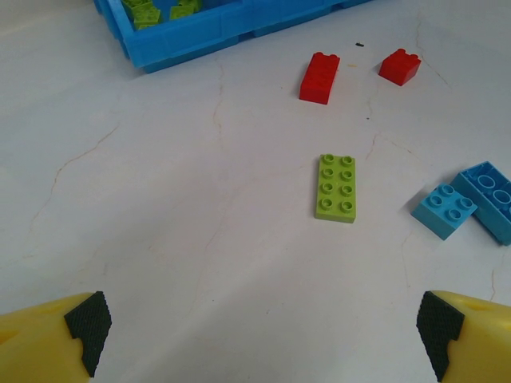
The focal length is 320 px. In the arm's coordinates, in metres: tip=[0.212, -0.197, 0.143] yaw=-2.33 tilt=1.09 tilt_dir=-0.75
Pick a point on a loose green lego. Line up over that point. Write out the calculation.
Loose green lego: at (335, 187)
Spot straight below the gripper: (262, 369)
Offset right in the image ≈ 0.062 m
Offset up in the image ≈ 0.133 m
Image right, in the arm's axes = (cos(yaw), sin(yaw)) = (cos(-2.33), sin(-2.33)) = (-0.688, -0.725)
Image up, in the arm's axes = (-sin(yaw), cos(yaw)) = (0.725, -0.688)
Move = offset right * image right + offset up * image up = 0.062 * (-0.688, -0.725) + 0.133 * (0.725, -0.688) = (0.054, -0.136) m
Target = tip + move = (0.212, -0.197) + (0.054, -0.136) = (0.266, -0.333) m
Distance to move = sqrt(0.054^2 + (-0.136)^2) = 0.146 m
Lined up already (within 0.02 m)? 0.146 >= 0.02, so no
